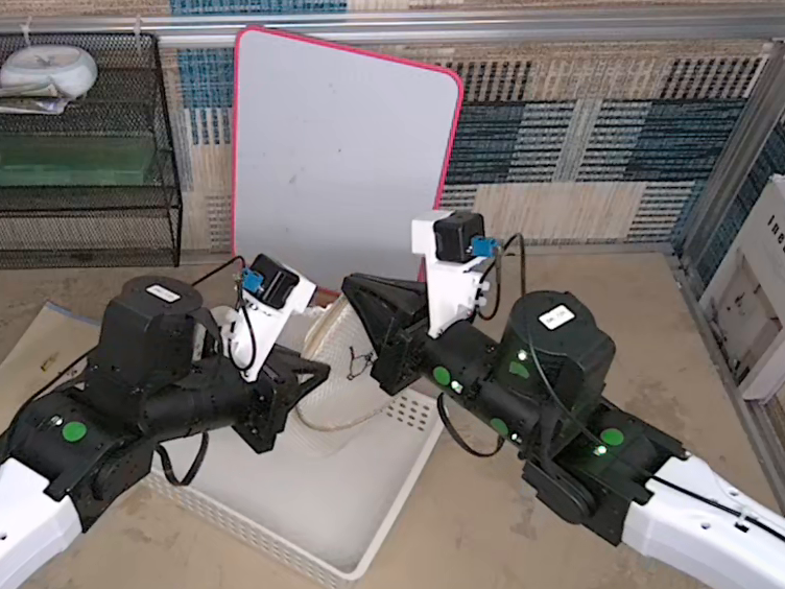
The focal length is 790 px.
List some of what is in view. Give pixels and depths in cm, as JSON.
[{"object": "black mesh shelf rack", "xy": [15, 158], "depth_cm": 100.9}]
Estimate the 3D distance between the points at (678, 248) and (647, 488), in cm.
86.2
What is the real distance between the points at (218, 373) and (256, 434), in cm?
5.9
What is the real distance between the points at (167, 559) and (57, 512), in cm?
47.4
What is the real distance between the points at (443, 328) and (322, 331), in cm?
11.8
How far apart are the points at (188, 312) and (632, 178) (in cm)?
88.6
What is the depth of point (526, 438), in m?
0.580
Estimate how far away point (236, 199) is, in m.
1.079
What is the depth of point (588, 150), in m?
1.138
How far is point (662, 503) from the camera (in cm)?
51.4
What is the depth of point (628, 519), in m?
0.529
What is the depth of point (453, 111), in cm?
88.4
